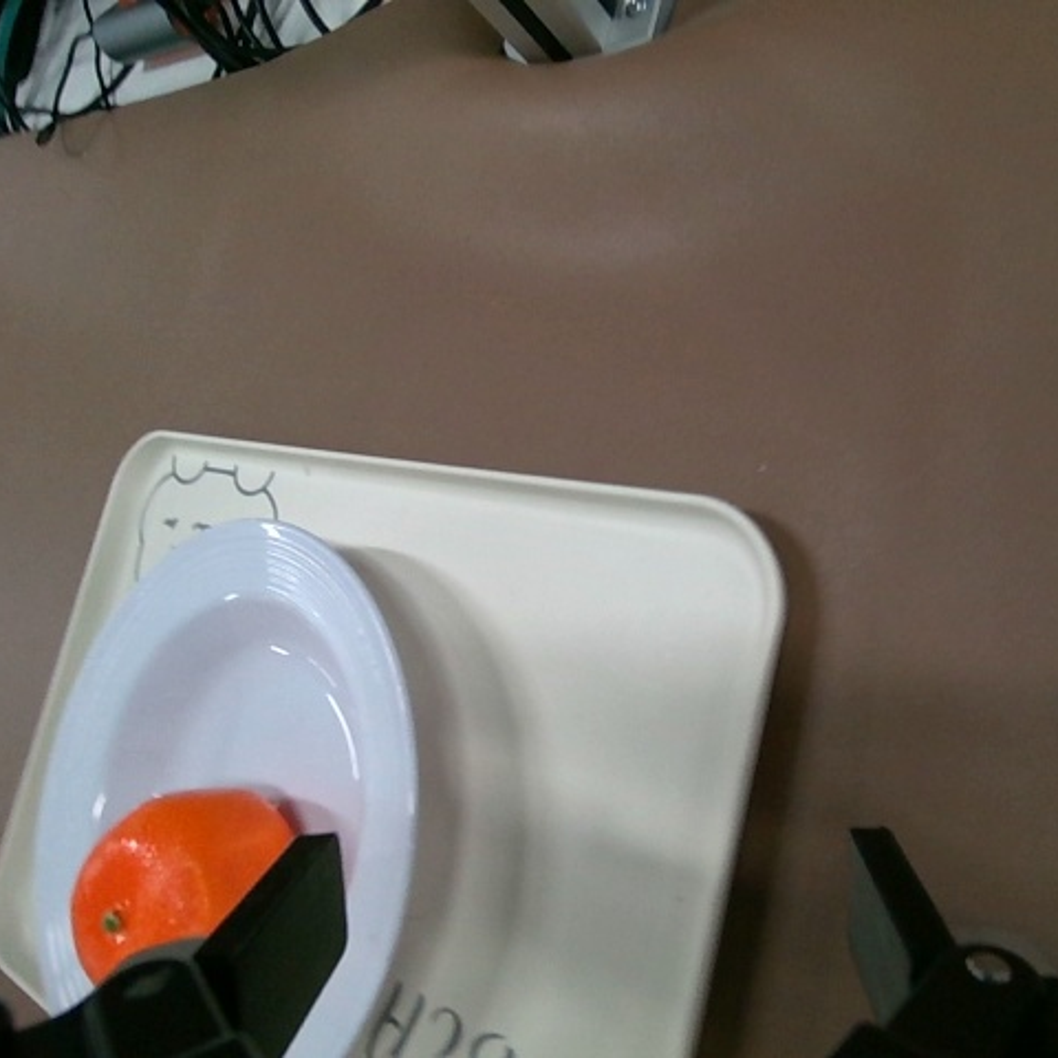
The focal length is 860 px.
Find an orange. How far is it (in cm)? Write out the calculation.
Pixel: (179, 860)
Edges: (71, 913), (284, 822)
Span in the image = √((284 - 71)² + (913 - 822)²) = 232 px
Actual span ≈ 7.6 cm
Depth = focal length · actual span / span in the image = 860 · 7.6 / 232 = 28.2 cm
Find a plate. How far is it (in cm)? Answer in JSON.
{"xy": [243, 666], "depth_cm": 36.9}
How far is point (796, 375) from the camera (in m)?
0.267
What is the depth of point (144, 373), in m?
0.479
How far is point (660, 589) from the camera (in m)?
0.272
